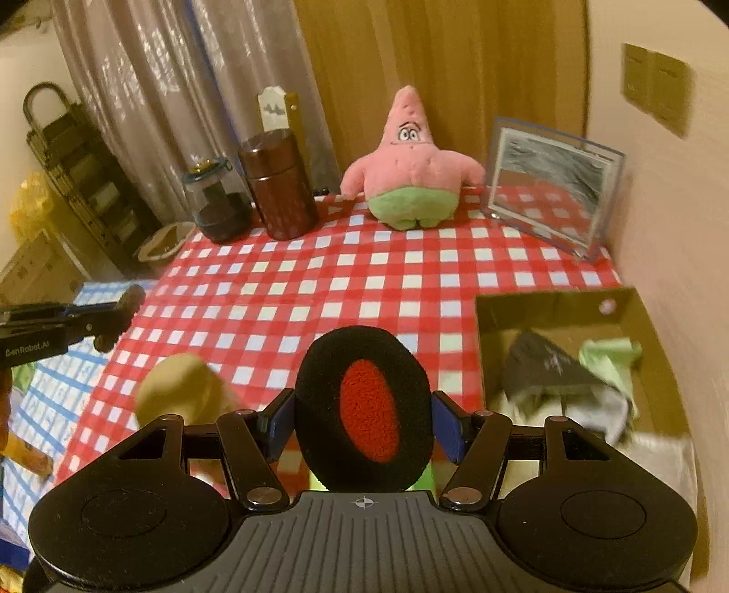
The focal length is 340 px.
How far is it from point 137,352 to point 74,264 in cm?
168.3

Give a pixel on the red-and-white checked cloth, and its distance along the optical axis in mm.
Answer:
(319, 292), 516 mm

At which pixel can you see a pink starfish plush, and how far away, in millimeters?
(413,164), 486 millimeters

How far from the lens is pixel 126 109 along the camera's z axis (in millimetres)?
1340

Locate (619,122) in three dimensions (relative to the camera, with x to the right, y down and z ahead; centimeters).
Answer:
(38.8, -29.1, 34.5)

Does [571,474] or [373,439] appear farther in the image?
[373,439]

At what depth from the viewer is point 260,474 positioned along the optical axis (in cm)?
6.9

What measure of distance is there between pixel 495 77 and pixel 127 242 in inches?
92.25

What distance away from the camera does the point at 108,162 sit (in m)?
1.629

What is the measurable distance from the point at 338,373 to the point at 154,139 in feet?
6.790

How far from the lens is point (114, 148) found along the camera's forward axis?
158.0 cm

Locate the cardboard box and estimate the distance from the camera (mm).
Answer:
[547,315], 365 mm

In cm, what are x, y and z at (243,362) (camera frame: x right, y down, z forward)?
(-17.1, 6.7, 45.6)

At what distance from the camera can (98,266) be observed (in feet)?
5.409

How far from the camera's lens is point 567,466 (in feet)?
0.215

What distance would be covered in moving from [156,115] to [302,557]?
6.875 feet

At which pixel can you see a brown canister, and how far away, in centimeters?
(278, 187), 56.1 centimeters

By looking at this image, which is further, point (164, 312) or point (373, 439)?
point (164, 312)

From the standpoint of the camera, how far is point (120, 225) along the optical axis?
1.828 m

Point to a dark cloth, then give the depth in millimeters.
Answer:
[547, 370], 292 millimeters

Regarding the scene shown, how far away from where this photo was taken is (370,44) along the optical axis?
17.92 inches

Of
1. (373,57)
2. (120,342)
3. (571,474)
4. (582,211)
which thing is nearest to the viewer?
(571,474)

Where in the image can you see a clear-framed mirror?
(554,183)
